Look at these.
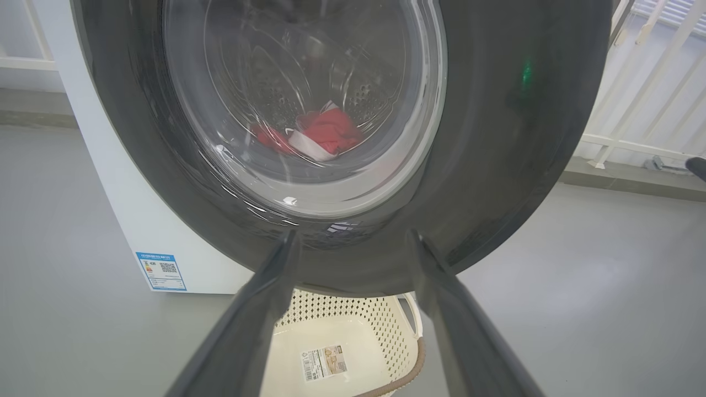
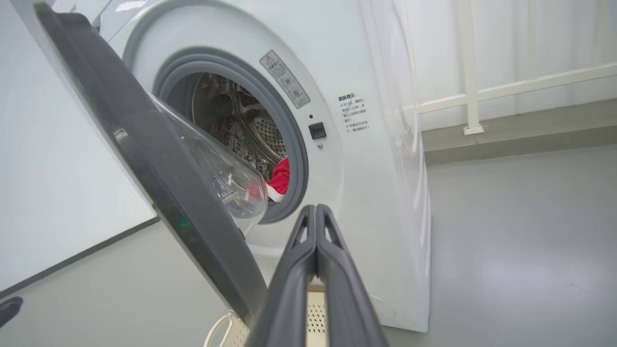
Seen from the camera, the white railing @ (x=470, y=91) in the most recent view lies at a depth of 100 cm.
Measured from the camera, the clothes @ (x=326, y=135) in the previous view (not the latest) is 46 cm away.
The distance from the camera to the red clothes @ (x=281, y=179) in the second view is 53 cm.
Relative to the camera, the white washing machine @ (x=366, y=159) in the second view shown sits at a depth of 32 cm.
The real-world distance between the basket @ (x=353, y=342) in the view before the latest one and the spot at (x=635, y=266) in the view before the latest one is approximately 107 cm.
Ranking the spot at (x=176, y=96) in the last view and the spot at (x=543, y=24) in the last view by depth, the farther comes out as the spot at (x=543, y=24) in the last view.
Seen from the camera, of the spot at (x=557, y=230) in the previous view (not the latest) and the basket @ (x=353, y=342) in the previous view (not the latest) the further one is the spot at (x=557, y=230) in the previous view (not the latest).
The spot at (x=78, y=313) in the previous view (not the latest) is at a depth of 52 cm.
